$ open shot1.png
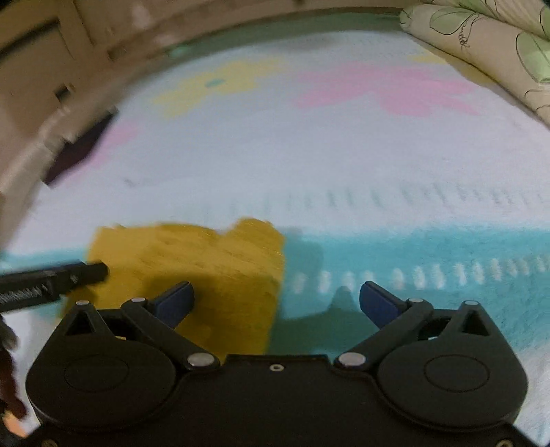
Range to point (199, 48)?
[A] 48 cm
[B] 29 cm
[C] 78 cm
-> C
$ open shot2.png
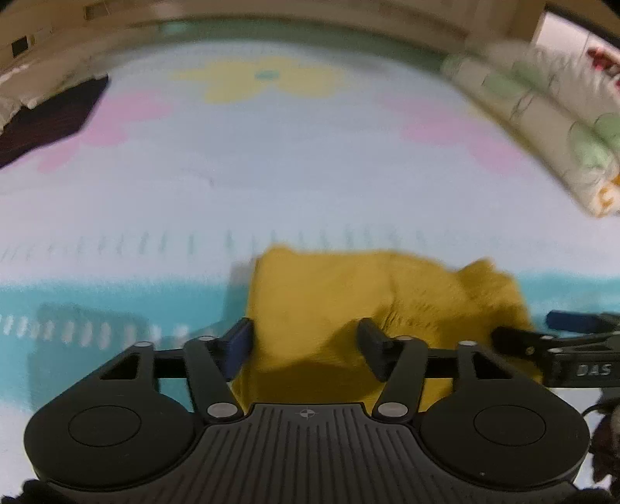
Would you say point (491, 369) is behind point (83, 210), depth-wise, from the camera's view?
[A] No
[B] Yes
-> A
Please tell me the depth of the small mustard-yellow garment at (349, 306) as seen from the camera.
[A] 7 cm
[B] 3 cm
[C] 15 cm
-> C
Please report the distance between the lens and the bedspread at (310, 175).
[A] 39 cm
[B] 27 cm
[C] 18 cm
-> B
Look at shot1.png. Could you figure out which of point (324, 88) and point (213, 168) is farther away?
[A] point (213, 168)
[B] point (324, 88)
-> B
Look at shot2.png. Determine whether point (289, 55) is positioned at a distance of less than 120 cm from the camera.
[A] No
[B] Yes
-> B
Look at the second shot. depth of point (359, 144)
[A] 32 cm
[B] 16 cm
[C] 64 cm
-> A
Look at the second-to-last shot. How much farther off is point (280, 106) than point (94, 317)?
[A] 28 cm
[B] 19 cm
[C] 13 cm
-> A
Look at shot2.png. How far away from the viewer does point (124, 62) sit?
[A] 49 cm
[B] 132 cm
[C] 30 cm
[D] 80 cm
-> A
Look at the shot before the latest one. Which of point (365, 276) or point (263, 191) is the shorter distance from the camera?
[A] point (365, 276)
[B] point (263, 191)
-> A
